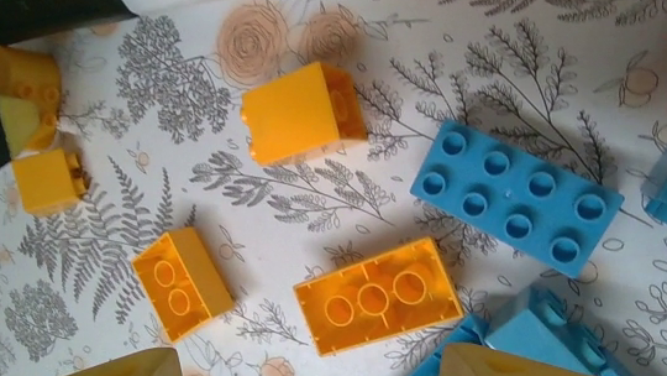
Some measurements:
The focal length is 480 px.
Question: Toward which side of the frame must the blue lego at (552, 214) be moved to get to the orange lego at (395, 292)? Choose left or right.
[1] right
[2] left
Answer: 2

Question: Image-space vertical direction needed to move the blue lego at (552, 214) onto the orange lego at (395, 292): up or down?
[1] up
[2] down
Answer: 2

